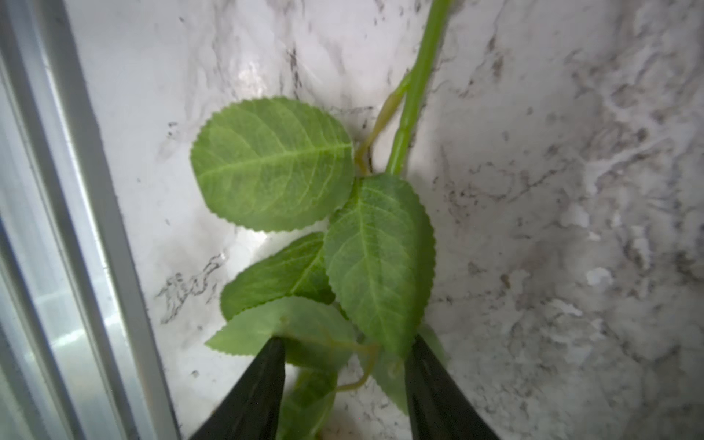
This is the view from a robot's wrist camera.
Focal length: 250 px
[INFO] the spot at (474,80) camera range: 76 mm
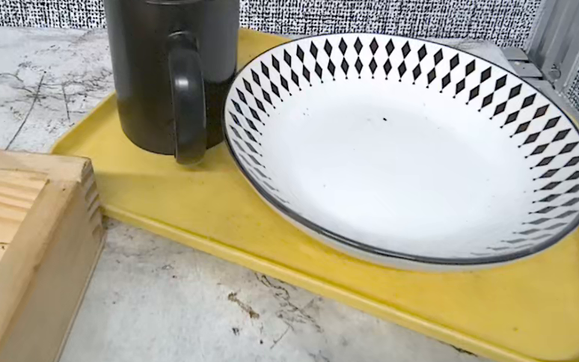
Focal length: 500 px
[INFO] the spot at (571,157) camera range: 278 mm
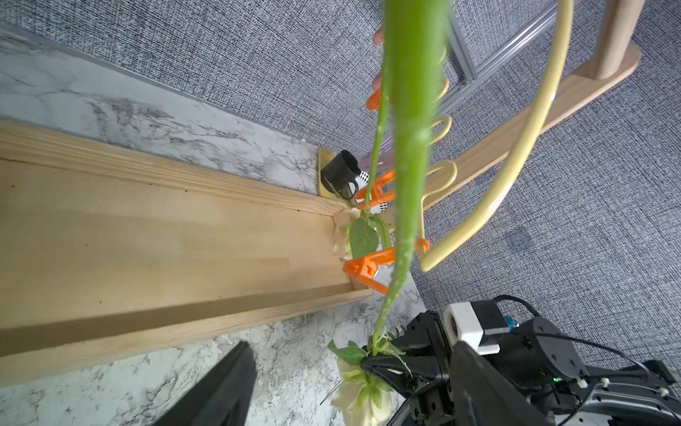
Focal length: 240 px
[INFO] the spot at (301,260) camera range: 504 mm
